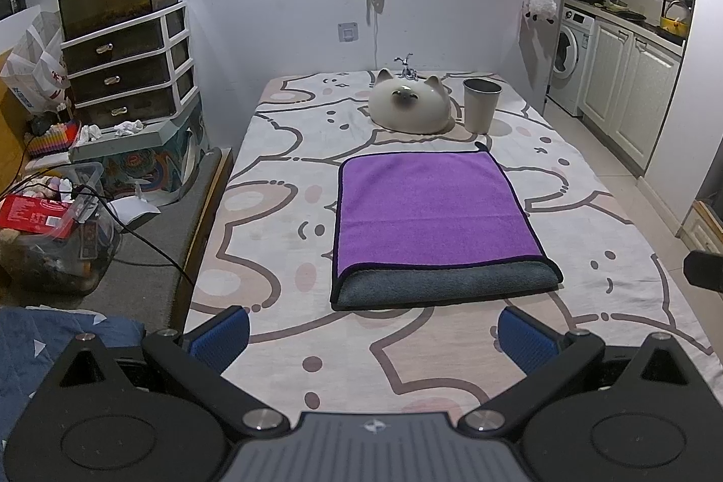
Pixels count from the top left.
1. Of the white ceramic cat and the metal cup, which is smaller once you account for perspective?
metal cup
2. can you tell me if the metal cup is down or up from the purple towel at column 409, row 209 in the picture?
up
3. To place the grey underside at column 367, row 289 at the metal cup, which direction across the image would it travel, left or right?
right
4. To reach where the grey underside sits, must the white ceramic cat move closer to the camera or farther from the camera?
closer
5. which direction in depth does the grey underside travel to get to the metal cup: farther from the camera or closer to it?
farther
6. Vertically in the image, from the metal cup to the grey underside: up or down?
down
